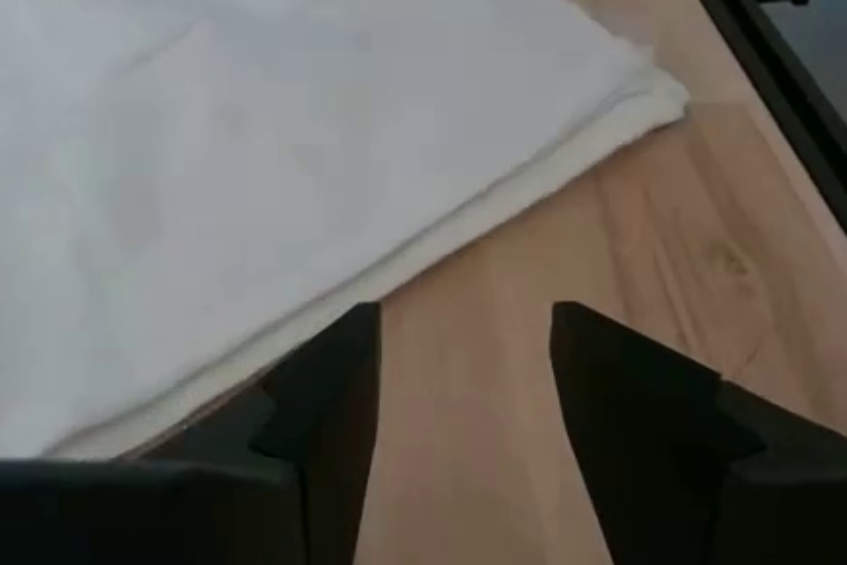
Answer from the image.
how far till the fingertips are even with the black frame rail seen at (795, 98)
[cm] 11.2 centimeters
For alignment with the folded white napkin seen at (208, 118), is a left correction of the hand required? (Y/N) Y
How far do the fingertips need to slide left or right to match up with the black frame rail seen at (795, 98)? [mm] right 117 millimeters
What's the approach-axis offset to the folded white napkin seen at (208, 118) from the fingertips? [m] 0.115 meters
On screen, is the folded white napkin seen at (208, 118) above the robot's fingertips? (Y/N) Y
